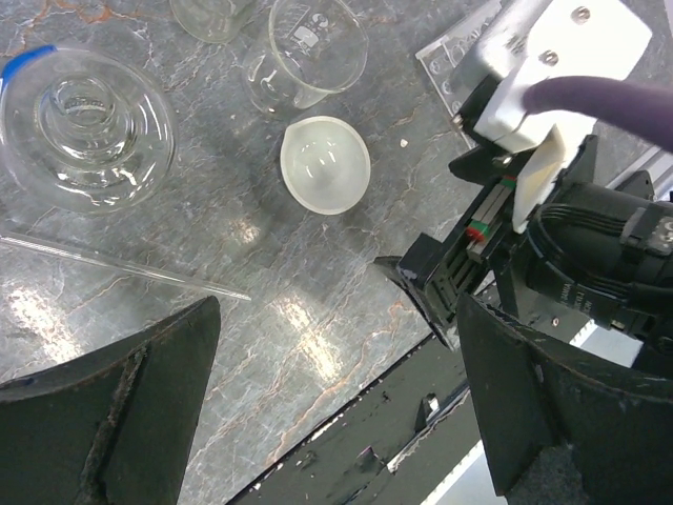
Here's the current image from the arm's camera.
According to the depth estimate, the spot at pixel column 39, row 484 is 0.064 m from the camera.
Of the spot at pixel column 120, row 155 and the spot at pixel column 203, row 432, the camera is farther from the spot at pixel column 203, row 432.
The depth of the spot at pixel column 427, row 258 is 0.168 m.
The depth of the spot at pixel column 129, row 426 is 0.086 m.
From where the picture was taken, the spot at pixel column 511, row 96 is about 0.116 m away.
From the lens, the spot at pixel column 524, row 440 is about 0.096 m away.
